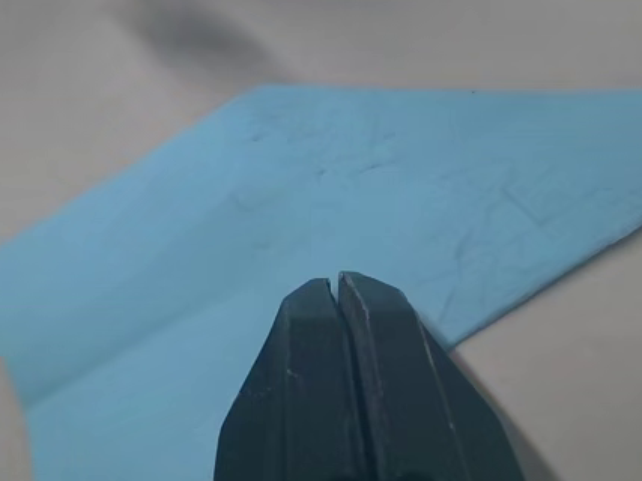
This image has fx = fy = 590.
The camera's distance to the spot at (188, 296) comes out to 114 millimeters.
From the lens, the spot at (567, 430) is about 85 millimeters away.
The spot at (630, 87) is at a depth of 107 millimeters.
